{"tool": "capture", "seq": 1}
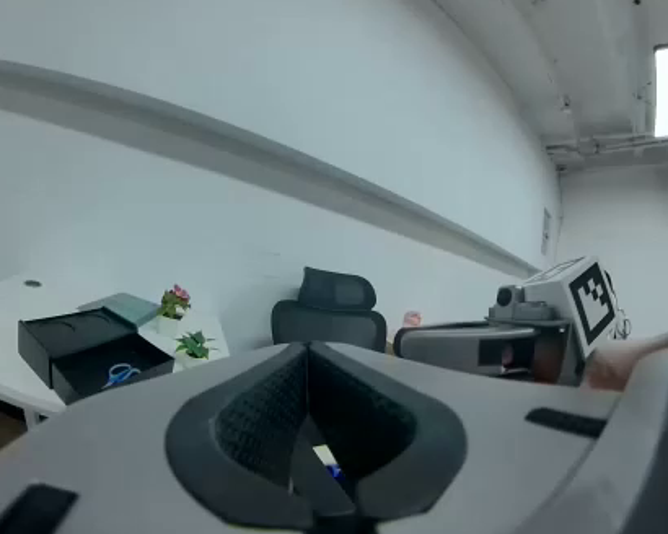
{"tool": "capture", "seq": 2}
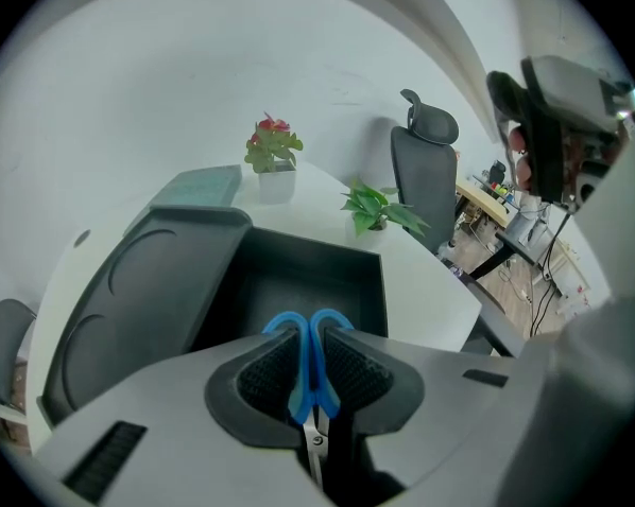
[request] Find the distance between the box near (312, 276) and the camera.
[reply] ~18.7 cm
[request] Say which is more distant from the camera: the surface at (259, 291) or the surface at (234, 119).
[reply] the surface at (234, 119)
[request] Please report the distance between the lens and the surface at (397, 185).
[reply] ~42.8 cm
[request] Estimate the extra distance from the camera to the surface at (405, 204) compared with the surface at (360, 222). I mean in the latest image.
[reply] ~26.8 cm
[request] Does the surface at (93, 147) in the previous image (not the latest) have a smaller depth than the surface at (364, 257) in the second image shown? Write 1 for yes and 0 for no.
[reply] 0
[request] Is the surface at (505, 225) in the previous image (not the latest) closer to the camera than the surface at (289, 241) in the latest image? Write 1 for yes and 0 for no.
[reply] 0
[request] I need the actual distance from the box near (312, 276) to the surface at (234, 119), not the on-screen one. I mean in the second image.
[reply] ~44.5 cm
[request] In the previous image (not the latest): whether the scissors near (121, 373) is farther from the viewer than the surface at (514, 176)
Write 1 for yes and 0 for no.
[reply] 0
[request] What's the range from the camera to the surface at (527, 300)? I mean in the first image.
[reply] ~20.4 cm
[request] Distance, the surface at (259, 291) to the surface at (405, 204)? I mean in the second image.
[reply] ~47.3 cm
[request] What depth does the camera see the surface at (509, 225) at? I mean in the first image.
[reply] ~207.0 cm
